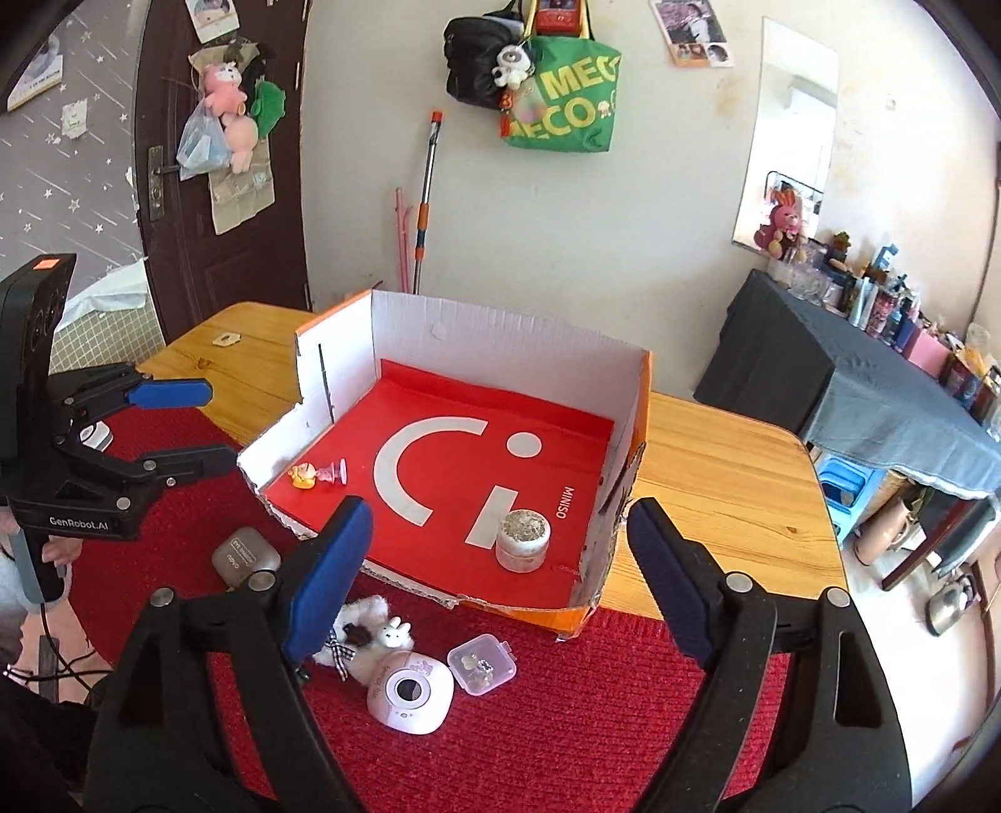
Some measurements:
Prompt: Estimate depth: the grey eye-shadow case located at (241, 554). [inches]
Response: Close to 8.5 in.

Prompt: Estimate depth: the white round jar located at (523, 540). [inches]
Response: Close to 9.1 in.

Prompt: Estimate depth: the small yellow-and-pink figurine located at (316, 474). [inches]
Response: Close to 11.3 in.

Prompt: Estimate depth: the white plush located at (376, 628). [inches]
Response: Close to 7.8 in.

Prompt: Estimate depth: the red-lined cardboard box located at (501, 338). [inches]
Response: Close to 13.9 in.

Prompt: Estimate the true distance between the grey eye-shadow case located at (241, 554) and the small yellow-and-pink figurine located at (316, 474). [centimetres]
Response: Just about 9.4 cm.

